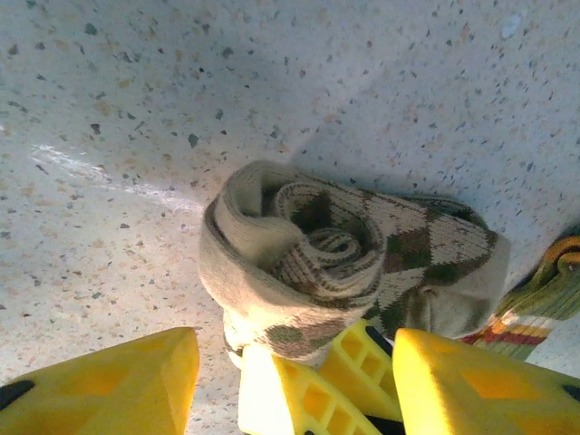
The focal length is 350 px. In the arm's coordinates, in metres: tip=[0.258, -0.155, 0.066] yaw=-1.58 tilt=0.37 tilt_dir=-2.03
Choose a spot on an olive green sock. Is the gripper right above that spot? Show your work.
Olive green sock: at (535, 299)
Going straight down, the gripper lands at: (246, 223)
Gap right in the picture ≈ 0.177 m
Gap up in the picture ≈ -0.095 m
Picture right, in the arm's axes = (cos(yaw), sin(yaw)) = (cos(-1.58), sin(-1.58)) = (-0.009, -1.000)
Picture up, in the arm's axes = (-sin(yaw), cos(yaw)) = (1.000, -0.009)
Move = gap right × picture right + gap up × picture up = 0.177 × (-0.009, -1.000) + (-0.095) × (1.000, -0.009) = (-0.097, -0.176) m
New position = tip + move = (0.258, -0.155) + (-0.097, -0.176) = (0.161, -0.331) m
Length of the move = √((-0.097)² + (-0.176)²) = 0.201 m
Lined up (within 0.02 m)? 0.201 ≥ 0.02, so no
